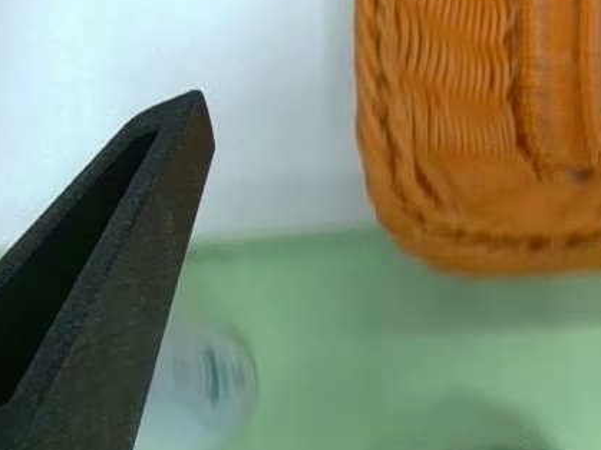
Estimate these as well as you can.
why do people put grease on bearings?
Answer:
It cuts friction and wear between the moving parts and helps keep out dirt and moisture.
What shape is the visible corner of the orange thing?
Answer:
It's rounded.
Need depth of the point at (19,52) from the camera. A rough figure will do. Say it as you would aloud.
Answer:
Forty-four centimetres.
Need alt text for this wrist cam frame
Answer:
A dark gripper finger above a white and green surface, with a ribbed orange item at the upper right.
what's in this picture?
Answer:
A dark, pointed gripper finger comes in from the left over a white and green surface, with a textured orange object at the upper right and a blurry, pale, clear-looking item near the bottom.
Please give distance of the point at (385,17) from the orange-tan basket @ (443,75). A rough figure will do. Say it as you would aloud.
Answer:
Three centimetres.
What is the depth value of the orange-tan basket @ (443,75)? A rough figure will do. Say it as you would aloud.
Answer:
Thirty centimetres.
